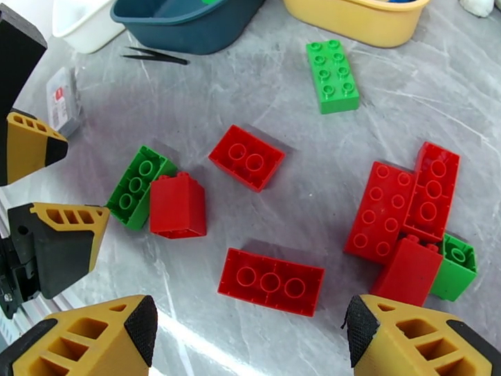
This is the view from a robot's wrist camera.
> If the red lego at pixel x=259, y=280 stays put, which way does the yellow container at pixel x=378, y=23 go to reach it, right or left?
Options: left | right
left
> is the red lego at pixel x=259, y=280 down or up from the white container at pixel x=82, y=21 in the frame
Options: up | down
down
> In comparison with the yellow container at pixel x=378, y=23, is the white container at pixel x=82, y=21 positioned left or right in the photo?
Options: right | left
left
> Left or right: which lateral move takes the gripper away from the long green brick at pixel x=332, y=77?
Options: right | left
left
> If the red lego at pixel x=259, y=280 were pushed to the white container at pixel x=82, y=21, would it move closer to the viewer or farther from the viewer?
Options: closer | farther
farther
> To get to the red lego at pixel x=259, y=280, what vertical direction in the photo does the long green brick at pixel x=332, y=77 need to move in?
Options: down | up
down
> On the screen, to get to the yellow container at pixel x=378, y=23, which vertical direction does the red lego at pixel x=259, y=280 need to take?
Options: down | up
up
